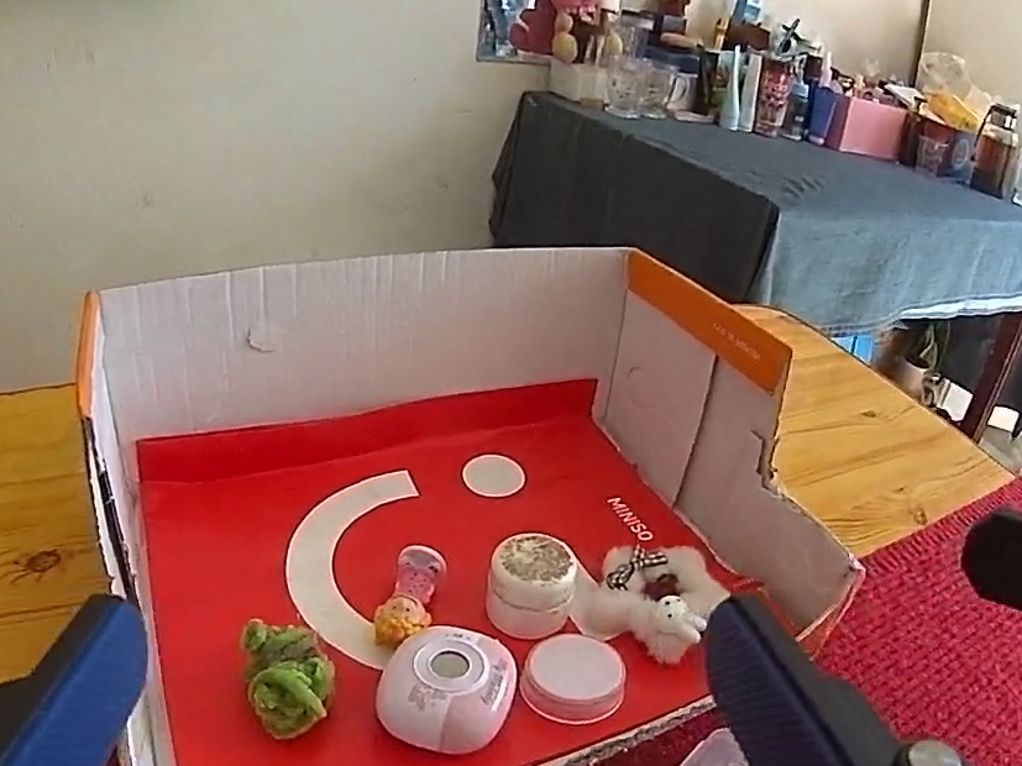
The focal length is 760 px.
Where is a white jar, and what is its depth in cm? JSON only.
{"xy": [529, 593], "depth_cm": 28.7}
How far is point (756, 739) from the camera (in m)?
0.086
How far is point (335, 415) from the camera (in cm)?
38.5
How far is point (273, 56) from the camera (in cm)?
115.9
